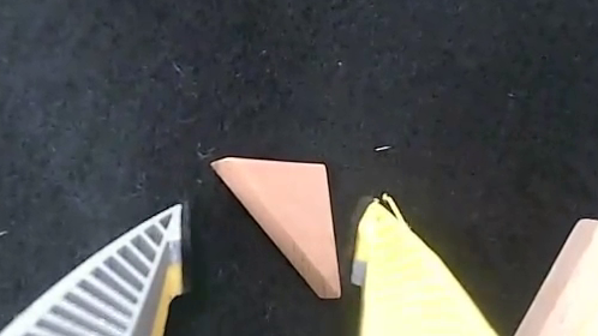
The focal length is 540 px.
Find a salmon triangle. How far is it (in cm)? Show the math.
Position in the image: (282, 220)
Edges: (267, 236), (328, 185)
Apparent span = sqrt((328 - 267)^2 + (236 - 185)^2) = 80 px
Real span: about 2.4 cm
Depth = focal length * real span / apparent span = 540 * 2.4 / 80 = 16.2 cm
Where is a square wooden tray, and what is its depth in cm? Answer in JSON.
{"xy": [566, 303], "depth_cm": 15.4}
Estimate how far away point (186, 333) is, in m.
0.159
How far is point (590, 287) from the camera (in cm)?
15.5
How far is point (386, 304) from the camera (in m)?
0.103
